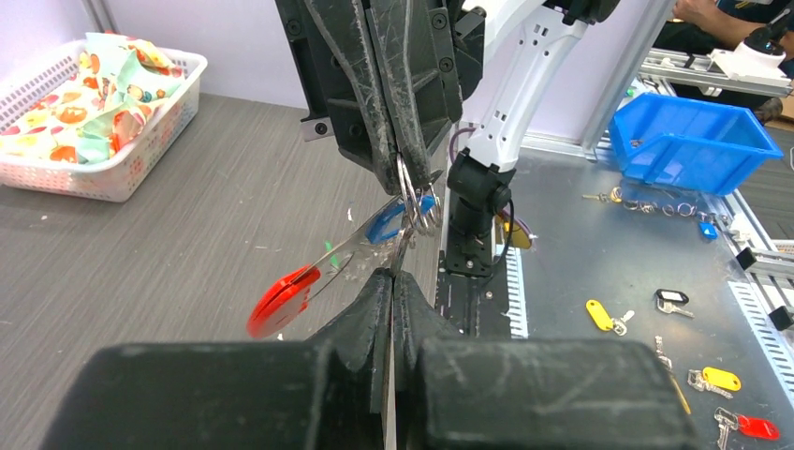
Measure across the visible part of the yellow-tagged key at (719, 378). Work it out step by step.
Physical span ≈ 4.8 cm
Opposite edges: (702, 373), (739, 384)
Span in the image = √((739 - 702)² + (384 - 373)²) = 39 px
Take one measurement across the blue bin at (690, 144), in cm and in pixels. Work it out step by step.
Physical span ≈ 18.1 cm
Opposite edges: (688, 188), (702, 101)
Span in the image = √((702 - 688)² + (188 - 101)²) = 88 px
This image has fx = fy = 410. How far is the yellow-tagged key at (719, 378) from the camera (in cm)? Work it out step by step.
Distance = focal length · physical span / span in the image = 410 · 4.8 / 39 = 50.5 cm
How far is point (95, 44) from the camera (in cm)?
71.6
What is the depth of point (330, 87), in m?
0.17
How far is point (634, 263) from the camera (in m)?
0.65
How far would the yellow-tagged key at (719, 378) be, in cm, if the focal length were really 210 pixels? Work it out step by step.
Distance = focal length · physical span / span in the image = 210 · 4.8 / 39 = 25.8 cm
